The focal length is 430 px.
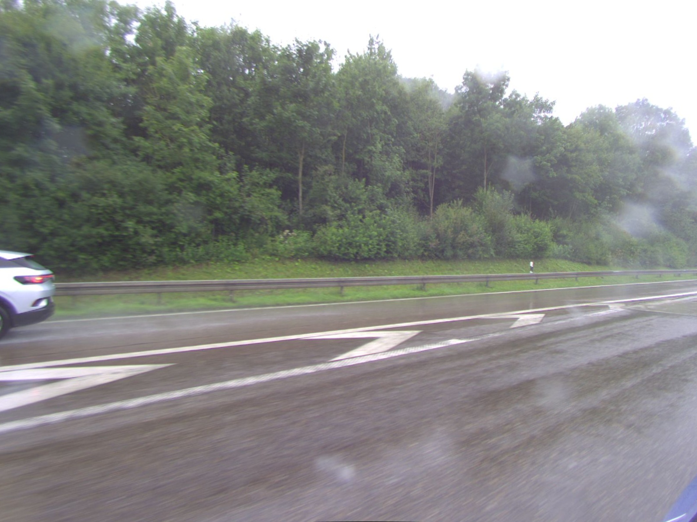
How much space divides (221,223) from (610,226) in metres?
39.3

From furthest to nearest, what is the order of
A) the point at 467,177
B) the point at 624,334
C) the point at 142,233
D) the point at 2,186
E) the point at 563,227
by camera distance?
the point at 467,177, the point at 563,227, the point at 142,233, the point at 2,186, the point at 624,334

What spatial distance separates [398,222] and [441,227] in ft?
8.40

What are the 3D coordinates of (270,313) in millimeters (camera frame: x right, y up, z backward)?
(-1938, -1276, -10942)

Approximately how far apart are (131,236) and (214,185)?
12.3 ft

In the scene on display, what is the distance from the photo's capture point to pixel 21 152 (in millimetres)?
14086

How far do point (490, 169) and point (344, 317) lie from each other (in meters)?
32.9

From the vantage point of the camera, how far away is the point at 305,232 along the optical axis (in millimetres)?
21831

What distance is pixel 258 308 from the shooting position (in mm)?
11349

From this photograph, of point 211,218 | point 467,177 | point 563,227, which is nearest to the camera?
point 211,218

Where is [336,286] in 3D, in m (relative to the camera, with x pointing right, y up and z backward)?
(-0.43, -0.84, -15.34)

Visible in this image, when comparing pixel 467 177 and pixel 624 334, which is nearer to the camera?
pixel 624 334

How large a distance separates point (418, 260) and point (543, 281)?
6662 mm

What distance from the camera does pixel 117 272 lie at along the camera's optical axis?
53.7 ft

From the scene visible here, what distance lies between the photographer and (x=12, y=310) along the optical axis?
7.53m

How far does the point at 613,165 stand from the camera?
46734mm

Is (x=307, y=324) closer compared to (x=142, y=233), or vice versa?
(x=307, y=324)

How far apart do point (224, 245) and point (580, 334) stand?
48.5 feet

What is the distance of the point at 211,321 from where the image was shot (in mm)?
9607

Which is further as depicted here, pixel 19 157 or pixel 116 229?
pixel 116 229

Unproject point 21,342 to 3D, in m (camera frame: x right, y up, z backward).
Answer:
(-5.52, -1.32, -7.59)

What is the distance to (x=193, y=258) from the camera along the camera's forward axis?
17.9m

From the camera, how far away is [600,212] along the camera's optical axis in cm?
4404
